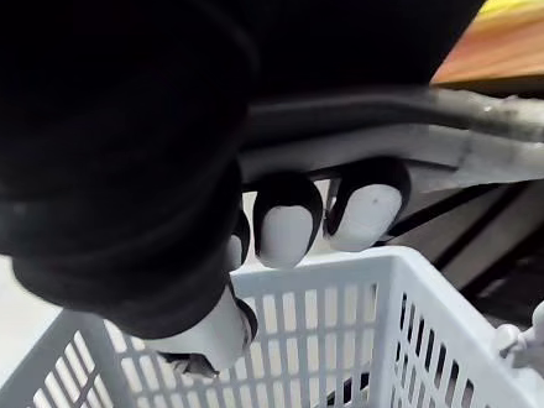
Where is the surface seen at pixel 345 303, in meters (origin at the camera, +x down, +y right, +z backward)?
(0.080, 0.059, -0.303)

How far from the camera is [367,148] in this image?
0.310 feet

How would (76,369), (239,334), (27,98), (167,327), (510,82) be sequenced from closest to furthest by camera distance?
(27,98)
(167,327)
(239,334)
(76,369)
(510,82)

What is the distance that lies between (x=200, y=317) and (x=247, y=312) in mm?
38

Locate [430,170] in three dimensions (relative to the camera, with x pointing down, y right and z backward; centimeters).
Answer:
(-0.8, 3.9, -10.1)

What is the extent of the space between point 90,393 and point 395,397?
0.242 metres

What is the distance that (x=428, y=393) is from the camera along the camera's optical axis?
0.245 metres

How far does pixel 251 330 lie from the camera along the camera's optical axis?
12.7cm

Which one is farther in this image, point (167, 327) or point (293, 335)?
point (293, 335)

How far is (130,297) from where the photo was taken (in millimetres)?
65

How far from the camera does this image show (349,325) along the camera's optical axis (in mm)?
310

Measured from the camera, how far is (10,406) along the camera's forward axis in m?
0.189

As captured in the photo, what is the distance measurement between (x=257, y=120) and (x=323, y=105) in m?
0.014

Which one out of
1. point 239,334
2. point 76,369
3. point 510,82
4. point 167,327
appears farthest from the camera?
point 510,82

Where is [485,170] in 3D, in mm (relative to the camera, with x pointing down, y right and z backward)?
(-7, 49, -97)

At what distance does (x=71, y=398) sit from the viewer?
0.239 meters

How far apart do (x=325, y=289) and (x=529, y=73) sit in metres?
0.306

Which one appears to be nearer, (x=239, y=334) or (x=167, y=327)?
(x=167, y=327)

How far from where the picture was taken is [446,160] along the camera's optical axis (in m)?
0.095

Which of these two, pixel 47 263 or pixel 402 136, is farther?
pixel 402 136

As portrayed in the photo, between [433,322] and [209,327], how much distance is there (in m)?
0.193

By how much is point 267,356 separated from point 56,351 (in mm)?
169

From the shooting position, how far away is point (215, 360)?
0.106 m
